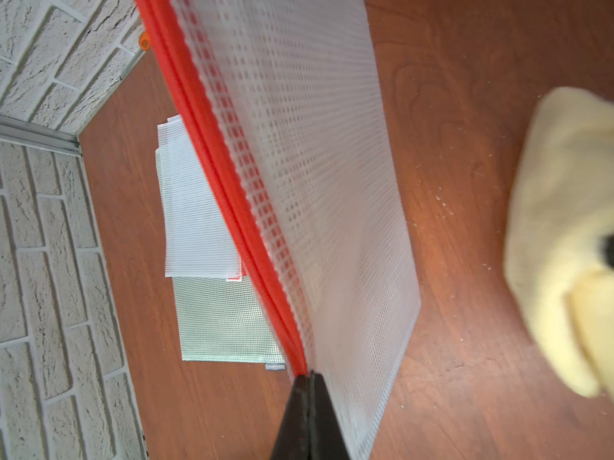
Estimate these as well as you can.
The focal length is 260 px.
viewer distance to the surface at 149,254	50 cm
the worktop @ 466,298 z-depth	25 cm
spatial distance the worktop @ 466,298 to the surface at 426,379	9 cm
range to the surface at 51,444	45 cm
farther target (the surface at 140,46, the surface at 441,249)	the surface at 140,46
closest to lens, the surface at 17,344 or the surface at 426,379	the surface at 426,379
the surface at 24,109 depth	52 cm
